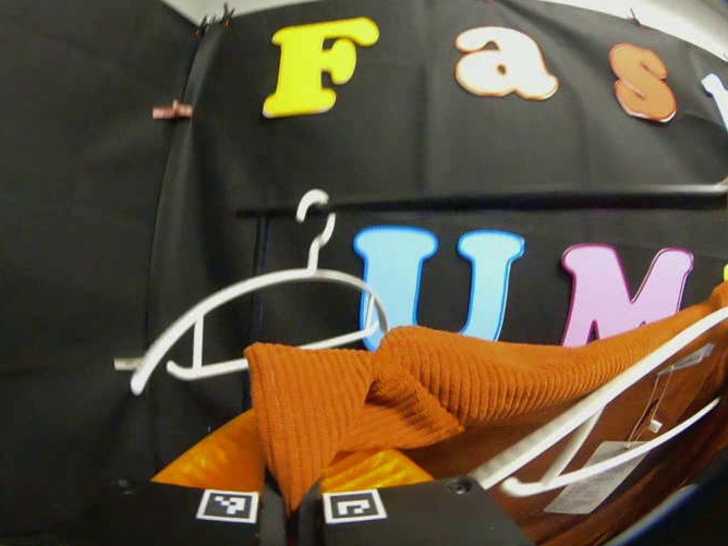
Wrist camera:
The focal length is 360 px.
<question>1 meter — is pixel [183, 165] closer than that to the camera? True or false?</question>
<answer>True.</answer>
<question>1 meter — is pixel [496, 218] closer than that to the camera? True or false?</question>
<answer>True.</answer>
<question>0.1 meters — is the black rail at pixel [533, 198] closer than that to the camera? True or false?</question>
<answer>False.</answer>
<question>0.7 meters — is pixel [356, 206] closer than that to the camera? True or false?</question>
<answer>True.</answer>
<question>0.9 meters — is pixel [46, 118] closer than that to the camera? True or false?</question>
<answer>True.</answer>
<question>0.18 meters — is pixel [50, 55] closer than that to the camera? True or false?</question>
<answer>False.</answer>
